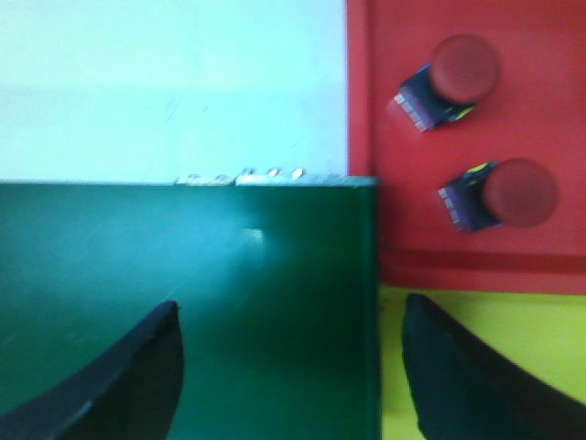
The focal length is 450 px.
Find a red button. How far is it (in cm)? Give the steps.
Pixel: (464, 71)
Edge pixels: (430, 69), (499, 69)
Size in pixels = 499 - 430 = 69 px
Physical size ≈ 3.7 cm
Distance from the camera = focal length × physical size / size in pixels = 450 × 3.7 / 69 = 24.1 cm
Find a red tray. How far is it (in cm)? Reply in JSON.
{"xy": [532, 118], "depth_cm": 32.3}
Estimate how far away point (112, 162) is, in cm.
31.2
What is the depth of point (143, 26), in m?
0.32
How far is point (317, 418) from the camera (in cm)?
24.3
